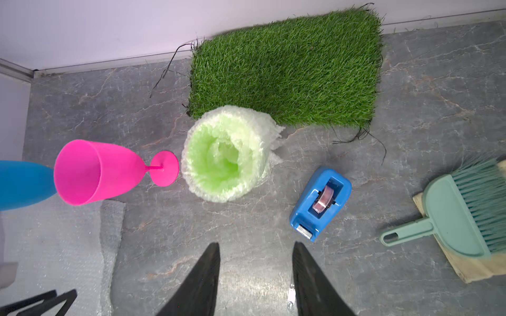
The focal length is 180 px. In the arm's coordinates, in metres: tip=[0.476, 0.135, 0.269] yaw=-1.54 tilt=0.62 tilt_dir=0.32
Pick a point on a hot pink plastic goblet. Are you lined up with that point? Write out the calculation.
Hot pink plastic goblet: at (113, 171)
Where the gripper would land if lowered vertically: (281, 200)
Offset right in the picture ≈ -0.226 m
Offset up in the picture ≈ 0.045 m
Picture right, in the arm's axes = (cos(yaw), sin(yaw)) = (cos(-1.54), sin(-1.54)) = (0.031, -1.000)
Picture up, in the arm's axes = (-sin(yaw), cos(yaw)) = (1.000, 0.031)
Move = offset right × picture right + offset up × picture up = -0.226 × (0.031, -1.000) + 0.045 × (1.000, 0.031) = (0.038, 0.227) m
Target = tip + move = (0.476, 0.135) + (0.038, 0.227) = (0.514, 0.362) m
Length of the move = √(0.038² + 0.227²) = 0.230 m
Lined up (within 0.02 m)? 0.230 ≥ 0.02, so no
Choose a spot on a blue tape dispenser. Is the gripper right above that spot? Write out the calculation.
Blue tape dispenser: at (327, 191)
Where the gripper would land if lowered vertically: (281, 200)
Offset right in the picture ≈ 0.074 m
Offset up in the picture ≈ 0.021 m
Picture right, in the arm's axes = (cos(yaw), sin(yaw)) = (cos(-1.54), sin(-1.54)) = (0.031, -1.000)
Picture up, in the arm's axes = (-sin(yaw), cos(yaw)) = (1.000, 0.031)
Move = offset right × picture right + offset up × picture up = 0.074 × (0.031, -1.000) + 0.021 × (1.000, 0.031) = (0.023, -0.073) m
Target = tip + move = (0.476, 0.135) + (0.023, -0.073) = (0.499, 0.062) m
Length of the move = √(0.023² + (-0.073)²) = 0.077 m
Lined up (within 0.02 m)? 0.077 ≥ 0.02, so no
